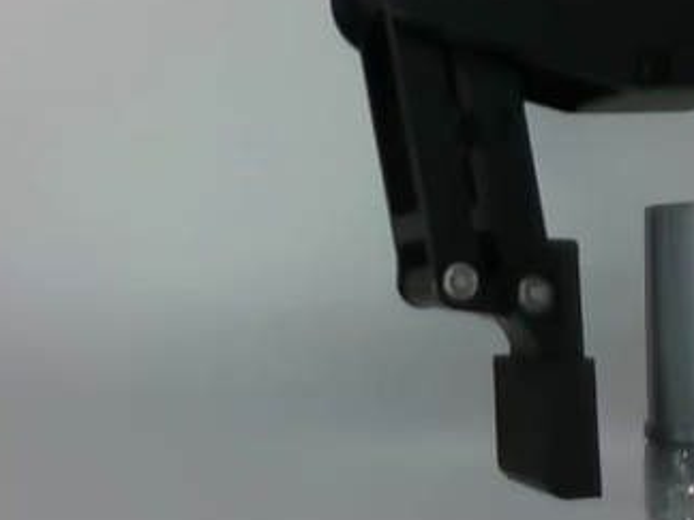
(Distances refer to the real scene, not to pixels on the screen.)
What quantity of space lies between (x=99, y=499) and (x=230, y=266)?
65 mm

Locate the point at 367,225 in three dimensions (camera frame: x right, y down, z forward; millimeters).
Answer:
(5, -9, 331)

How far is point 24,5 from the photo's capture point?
0.369 metres

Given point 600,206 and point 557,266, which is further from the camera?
point 600,206

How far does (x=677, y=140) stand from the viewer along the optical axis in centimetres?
33.6

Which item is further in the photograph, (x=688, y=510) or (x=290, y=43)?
(x=290, y=43)

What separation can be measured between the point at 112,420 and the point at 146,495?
0.021m

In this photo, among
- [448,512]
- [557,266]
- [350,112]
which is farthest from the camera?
[350,112]

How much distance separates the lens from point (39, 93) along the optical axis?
1.166 feet

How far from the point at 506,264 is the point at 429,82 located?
0.024 m

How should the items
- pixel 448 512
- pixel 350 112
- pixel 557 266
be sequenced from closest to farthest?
pixel 557 266 < pixel 448 512 < pixel 350 112

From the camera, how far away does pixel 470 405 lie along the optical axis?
12.09 inches

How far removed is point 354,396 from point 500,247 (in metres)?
0.156

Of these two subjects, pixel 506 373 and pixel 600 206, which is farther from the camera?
pixel 600 206

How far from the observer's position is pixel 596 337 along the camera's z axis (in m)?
0.313

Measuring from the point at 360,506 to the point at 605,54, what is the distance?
6.55 inches

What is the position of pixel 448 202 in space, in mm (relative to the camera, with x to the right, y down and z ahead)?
(13, -7, 159)

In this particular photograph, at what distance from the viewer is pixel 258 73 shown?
1.160 ft

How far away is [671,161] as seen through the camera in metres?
0.333

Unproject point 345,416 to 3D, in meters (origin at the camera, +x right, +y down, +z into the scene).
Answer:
(0.000, 0.037, 0.308)

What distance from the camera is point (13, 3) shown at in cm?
36.9

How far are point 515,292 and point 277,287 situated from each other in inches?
6.66

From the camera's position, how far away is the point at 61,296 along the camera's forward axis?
0.327 meters
